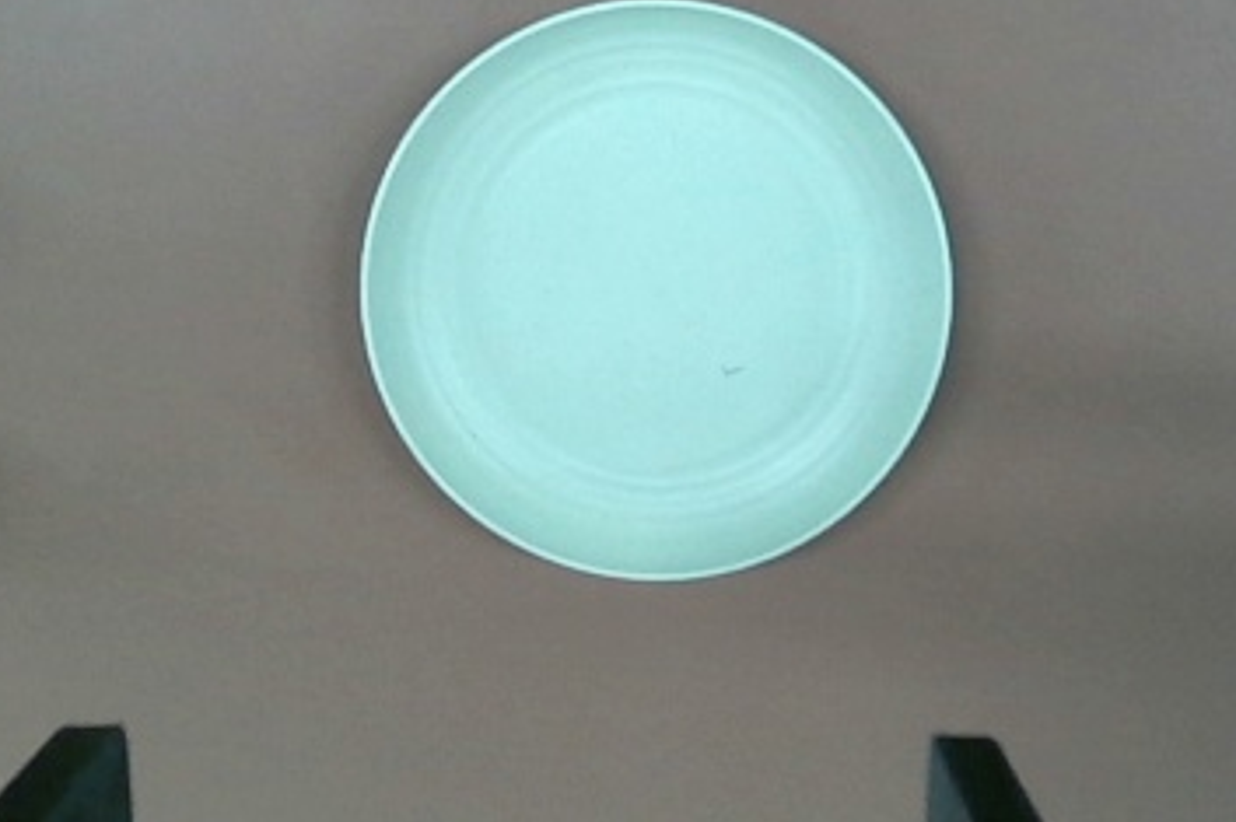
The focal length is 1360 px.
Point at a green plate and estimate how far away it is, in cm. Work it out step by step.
Position in the image: (660, 288)
Opposite edges: (362, 292), (954, 292)
Size in pixels = 954 - 362 = 592 px
True size ≈ 22.9 cm
Distance from the camera = focal length * true size / size in pixels = 1360 * 22.9 / 592 = 52.6 cm
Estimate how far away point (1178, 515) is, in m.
0.552
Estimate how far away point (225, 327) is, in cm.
56.0
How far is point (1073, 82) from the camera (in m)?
0.527
